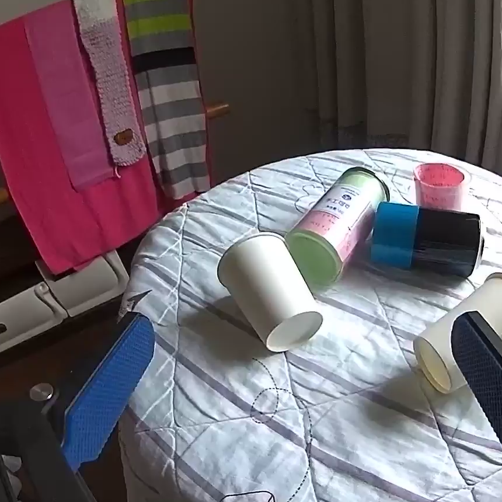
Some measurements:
Operator: If the pink cup @ (439,183) were packed so it is in the same image column as the green-lidded can @ (326,236), would that mean pushing it left?
(1) no (2) yes
Robot: 2
Operator: If the image were spun a whole turn in its own plane, would the pink cup @ (439,183) lie to the right or left of the white cup @ (257,270)?
(1) right (2) left
Robot: 1
Operator: Turn this picture upside down. Is the green-lidded can @ (326,236) then on the right or left of the blue-and-black can @ (410,236)?
(1) left (2) right
Robot: 2
Operator: If a text caption were centered exactly between the white cup @ (257,270) and the blue-and-black can @ (410,236), on which side of the caption would the blue-and-black can @ (410,236) be: right or left?
(1) right (2) left
Robot: 1
